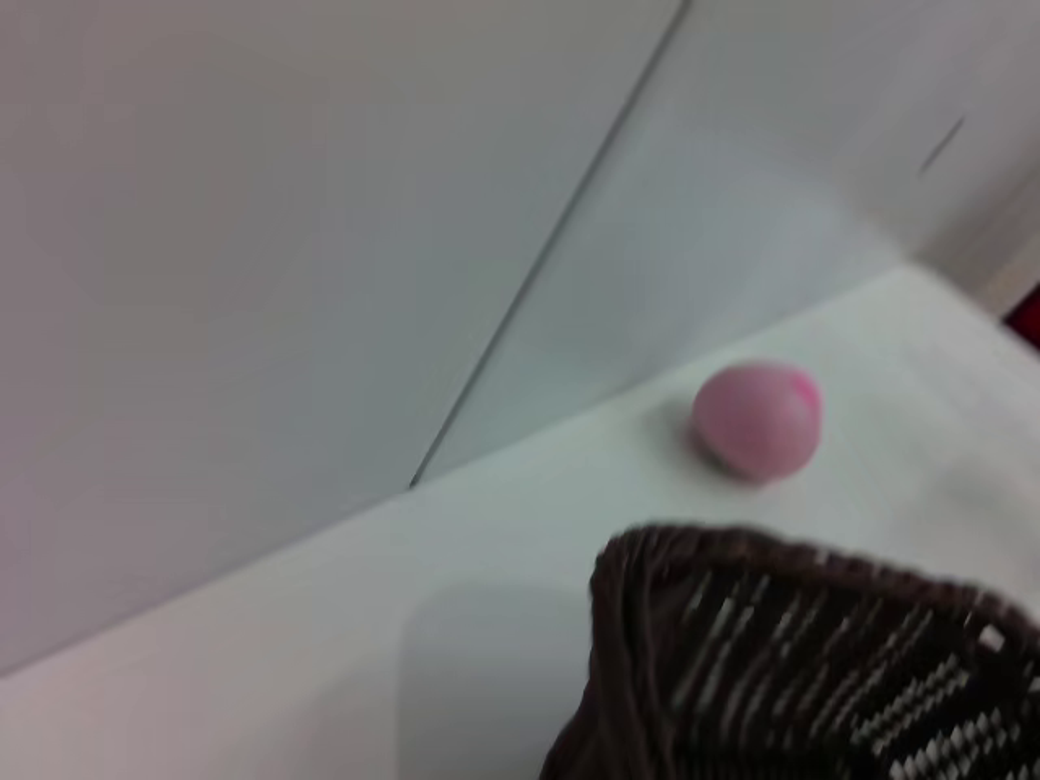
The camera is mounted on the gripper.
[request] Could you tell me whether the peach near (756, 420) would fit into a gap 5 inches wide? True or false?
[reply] True.
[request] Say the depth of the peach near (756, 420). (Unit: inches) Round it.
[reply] 19 inches.
